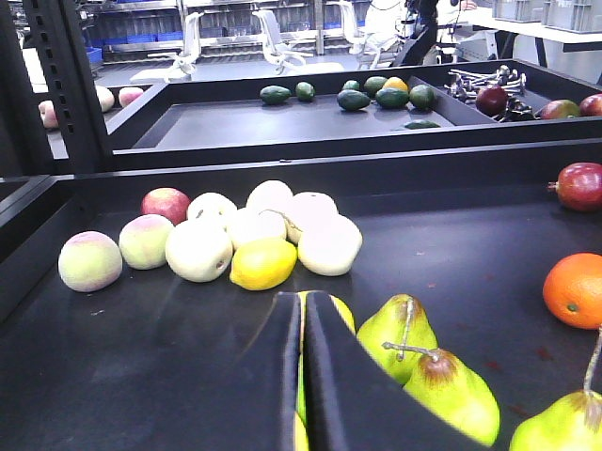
Query: Turn this photo 90° to the right: does the apple end up below or above the lemon?
Result: above
Query: If a detector's box slid from the apple onto the lemon by mistake, did it slide left or right?
Result: right
